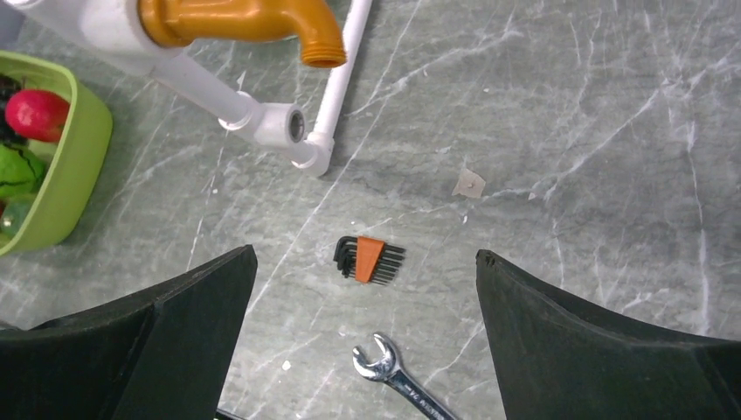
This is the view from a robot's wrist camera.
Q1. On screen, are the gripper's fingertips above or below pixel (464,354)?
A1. The gripper's fingertips appear above pixel (464,354) in the image.

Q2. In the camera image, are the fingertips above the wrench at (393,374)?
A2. Yes.

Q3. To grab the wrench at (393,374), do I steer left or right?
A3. That's right.

